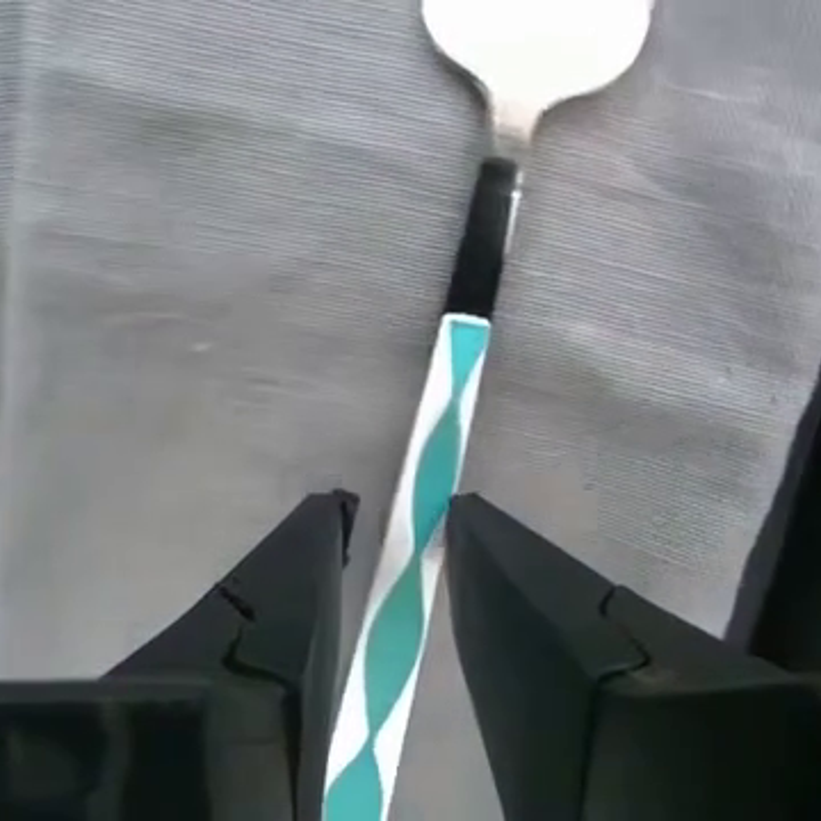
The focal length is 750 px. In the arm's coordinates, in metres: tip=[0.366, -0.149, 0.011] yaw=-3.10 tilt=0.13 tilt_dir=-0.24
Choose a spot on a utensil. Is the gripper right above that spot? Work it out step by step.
Utensil: at (416, 514)
Going straight down, the gripper lands at: (415, 509)
Offset right in the image ≈ 0.001 m
Offset up in the image ≈ -0.001 m
Image right, in the arm's axes = (cos(yaw), sin(yaw)) = (cos(-3.10), sin(-3.10)) = (-0.999, -0.042)
Image up, in the arm's axes = (-sin(yaw), cos(yaw)) = (0.042, -0.999)
Move = offset right · image right + offset up · image up = 0.001 · (-0.999, -0.042) + (-0.001) · (0.042, -0.999) = (-0.001, 0.001) m
Target = tip + move = (0.366, -0.149) + (-0.001, 0.001) = (0.365, -0.148) m
Length of the move = √((-0.001)² + 0.001²) = 0.001 m
Lined up (within 0.02 m)? 0.001 < 0.02, so yes
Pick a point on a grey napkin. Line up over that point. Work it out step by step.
Grey napkin: at (185, 343)
Going straight down, the gripper lands at: (415, 509)
Offset right in the image ≈ -0.037 m
Offset up in the image ≈ 0.024 m
Image right, in the arm's axes = (cos(yaw), sin(yaw)) = (cos(-3.10), sin(-3.10)) = (-0.999, -0.042)
Image up, in the arm's axes = (-sin(yaw), cos(yaw)) = (0.042, -0.999)
Move = offset right · image right + offset up · image up = -0.037 · (-0.999, -0.042) + 0.024 · (0.042, -0.999) = (0.038, -0.022) m
Target = tip + move = (0.366, -0.149) + (0.038, -0.022) = (0.404, -0.171) m
Length of the move = √(0.038² + (-0.022)²) = 0.044 m
Lined up before moving (within 0.02 m)? 0.044 ≥ 0.02, so no
